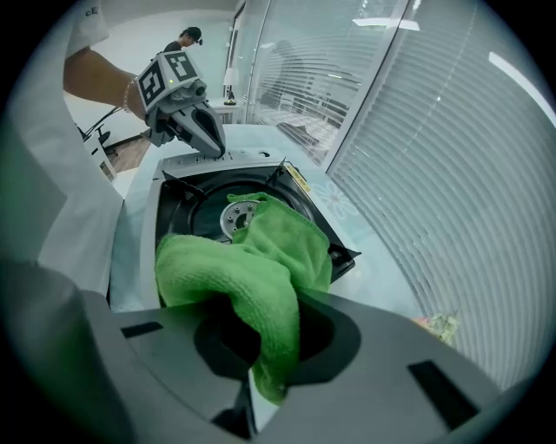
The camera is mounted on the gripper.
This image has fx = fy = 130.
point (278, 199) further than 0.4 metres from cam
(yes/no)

No

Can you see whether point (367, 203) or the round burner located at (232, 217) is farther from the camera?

Point (367, 203) is deeper.

